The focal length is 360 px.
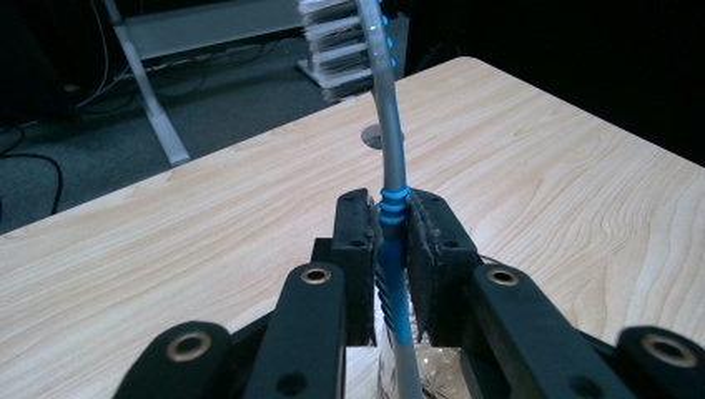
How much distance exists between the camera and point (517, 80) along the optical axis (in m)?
0.512

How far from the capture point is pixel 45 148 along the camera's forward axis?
1.342 meters

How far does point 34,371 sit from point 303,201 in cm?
22.3

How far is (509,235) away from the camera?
0.321 m

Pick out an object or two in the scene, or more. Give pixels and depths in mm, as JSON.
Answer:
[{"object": "toothbrush", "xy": [389, 225], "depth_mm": 100}]

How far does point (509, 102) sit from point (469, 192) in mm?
191

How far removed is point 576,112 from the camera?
46.2 cm

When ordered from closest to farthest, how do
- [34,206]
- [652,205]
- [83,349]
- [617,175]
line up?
[83,349]
[652,205]
[617,175]
[34,206]

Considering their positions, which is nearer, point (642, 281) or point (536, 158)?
point (642, 281)

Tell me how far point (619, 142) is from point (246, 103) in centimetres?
144.0

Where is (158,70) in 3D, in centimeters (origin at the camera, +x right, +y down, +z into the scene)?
(-93.6, -62.5, 174.1)

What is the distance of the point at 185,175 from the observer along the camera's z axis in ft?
1.180

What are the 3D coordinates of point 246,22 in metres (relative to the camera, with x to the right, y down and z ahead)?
(-0.414, -0.703, 1.424)

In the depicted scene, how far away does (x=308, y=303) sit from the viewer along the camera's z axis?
0.207 feet

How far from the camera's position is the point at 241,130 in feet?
4.749

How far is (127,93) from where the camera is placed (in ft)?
5.295

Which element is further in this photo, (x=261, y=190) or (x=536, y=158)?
(x=536, y=158)

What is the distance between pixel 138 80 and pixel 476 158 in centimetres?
142.2
